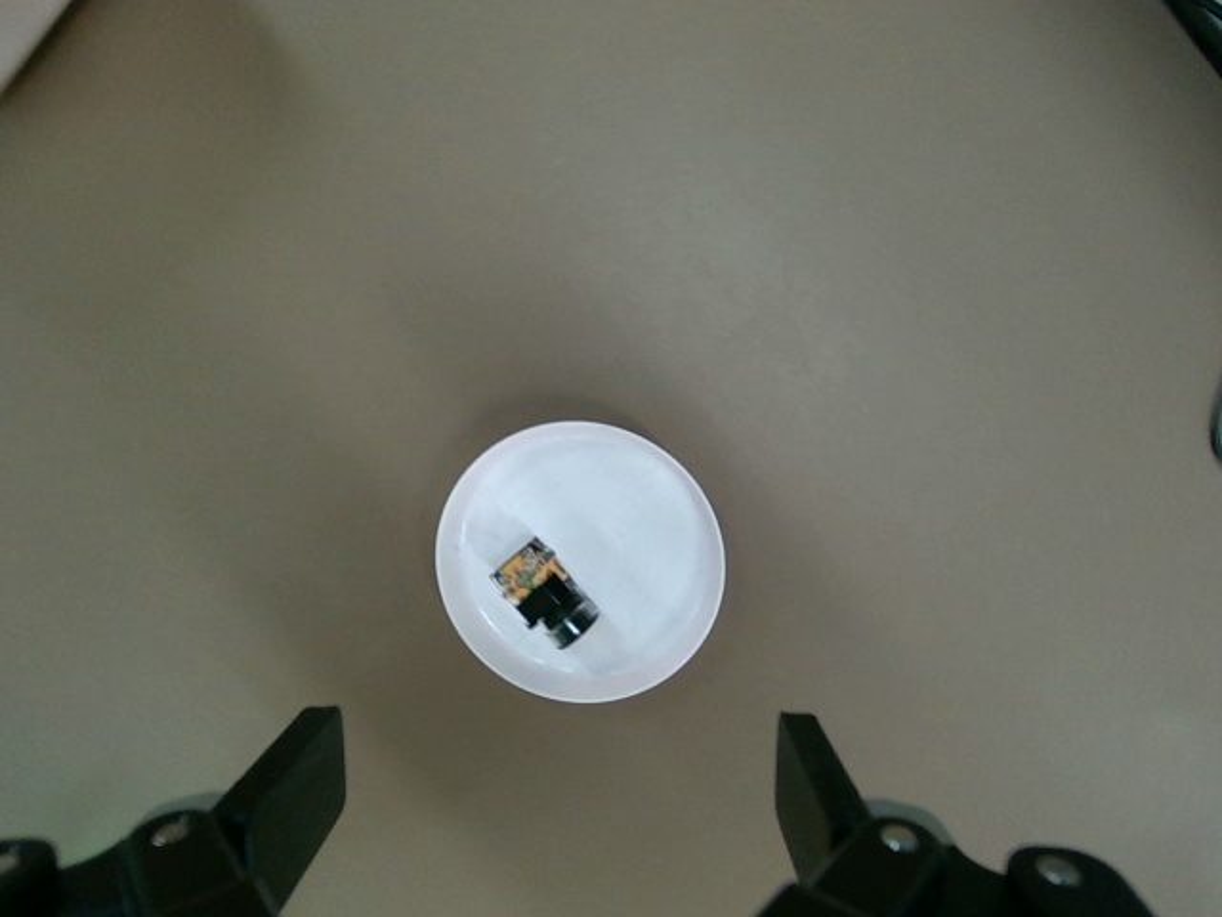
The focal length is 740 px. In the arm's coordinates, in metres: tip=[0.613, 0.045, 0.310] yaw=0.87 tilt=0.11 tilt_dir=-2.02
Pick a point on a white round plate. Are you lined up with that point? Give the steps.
White round plate: at (608, 501)
Spot straight below the gripper: (647, 486)
Offset right in the image ≈ -0.026 m
Offset up in the image ≈ -0.011 m
Image right, in the arm's axes = (cos(yaw), sin(yaw)) = (cos(0.87), sin(0.87)) = (0.645, 0.764)
Image up, in the arm's axes = (-sin(yaw), cos(yaw)) = (-0.764, 0.645)
Move = offset right * image right + offset up * image up = -0.026 * (0.645, 0.764) + (-0.011) * (-0.764, 0.645) = (-0.008, -0.027) m
Goal = tip + move = (0.613, 0.045) + (-0.008, -0.027) = (0.605, 0.018) m
Distance to move = sqrt((-0.008)^2 + (-0.027)^2) = 0.028 m
Lined up (within 0.02 m)? 0.028 >= 0.02, so no
